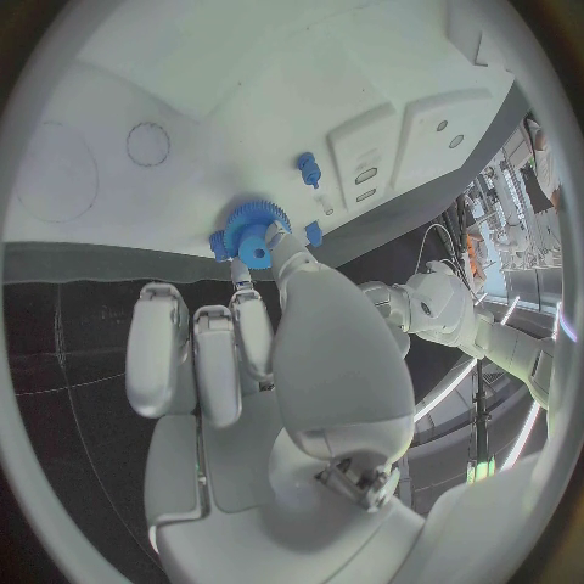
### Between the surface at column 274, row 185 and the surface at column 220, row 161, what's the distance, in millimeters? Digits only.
51

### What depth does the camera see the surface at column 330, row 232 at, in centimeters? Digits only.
27.1

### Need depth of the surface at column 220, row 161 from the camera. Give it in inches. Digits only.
3.4

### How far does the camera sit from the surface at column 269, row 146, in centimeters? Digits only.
9.1

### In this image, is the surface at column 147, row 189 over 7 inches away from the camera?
No.

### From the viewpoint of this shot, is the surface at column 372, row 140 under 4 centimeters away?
No.

